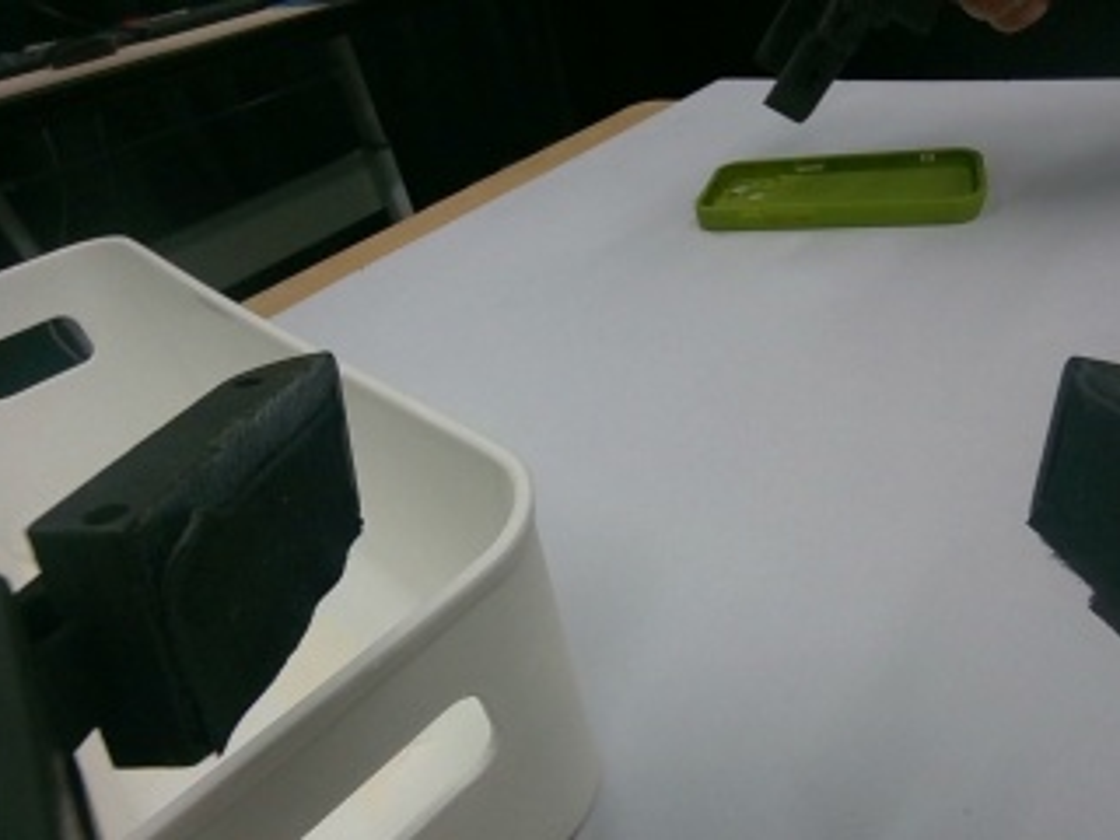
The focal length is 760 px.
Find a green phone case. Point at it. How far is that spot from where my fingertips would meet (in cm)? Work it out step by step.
Where the fingertips would meet: pixel (707, 434), depth ≈ 11.2 cm
Green phone case: pixel (883, 187), depth ≈ 43.7 cm
Ahead = object depth - fingertip depth = 43.7 - 11.2 = 32.5 cm
Right of the fingertips ≈ 13.1 cm
Down from the fingertips ≈ -13.7 cm
Straight-line distance = √(ahead² + right² + down²) = √(32.5² + 13.1² + (-13.7)²) = 37.6 cm
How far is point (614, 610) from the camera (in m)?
0.229
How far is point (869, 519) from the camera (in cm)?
24.0
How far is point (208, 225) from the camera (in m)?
1.668
